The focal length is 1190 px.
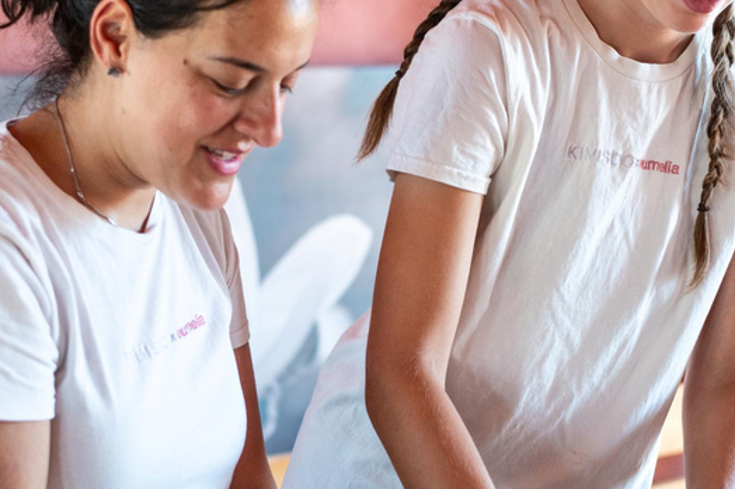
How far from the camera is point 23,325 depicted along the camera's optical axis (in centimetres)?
90

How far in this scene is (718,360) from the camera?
1.34 m

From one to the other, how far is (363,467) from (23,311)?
0.49 m

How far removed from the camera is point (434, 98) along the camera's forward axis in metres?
1.13

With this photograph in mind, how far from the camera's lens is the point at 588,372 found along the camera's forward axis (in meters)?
1.24

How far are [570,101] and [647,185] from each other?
4.9 inches

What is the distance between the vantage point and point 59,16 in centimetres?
105

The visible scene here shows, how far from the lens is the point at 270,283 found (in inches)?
97.1

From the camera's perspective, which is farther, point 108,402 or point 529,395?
point 529,395

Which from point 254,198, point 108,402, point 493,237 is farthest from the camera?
point 254,198

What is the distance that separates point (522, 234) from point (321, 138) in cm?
134

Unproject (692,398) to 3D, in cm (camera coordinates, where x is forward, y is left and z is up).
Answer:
(137, -38, -18)

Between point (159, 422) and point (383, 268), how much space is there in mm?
254

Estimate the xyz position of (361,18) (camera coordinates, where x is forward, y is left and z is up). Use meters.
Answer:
(2.59, 0.01, 0.49)

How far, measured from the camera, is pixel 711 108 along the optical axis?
1.25m

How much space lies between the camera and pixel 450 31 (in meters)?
1.17

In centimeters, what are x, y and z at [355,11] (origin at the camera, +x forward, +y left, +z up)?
(258, 3, 50)

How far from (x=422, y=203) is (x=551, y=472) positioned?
0.35m

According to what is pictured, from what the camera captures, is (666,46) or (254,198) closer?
(666,46)

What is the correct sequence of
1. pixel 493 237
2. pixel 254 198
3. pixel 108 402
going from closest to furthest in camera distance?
pixel 108 402 < pixel 493 237 < pixel 254 198

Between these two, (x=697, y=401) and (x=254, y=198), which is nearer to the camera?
(x=697, y=401)

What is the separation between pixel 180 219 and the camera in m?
1.14

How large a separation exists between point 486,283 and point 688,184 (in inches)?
9.9
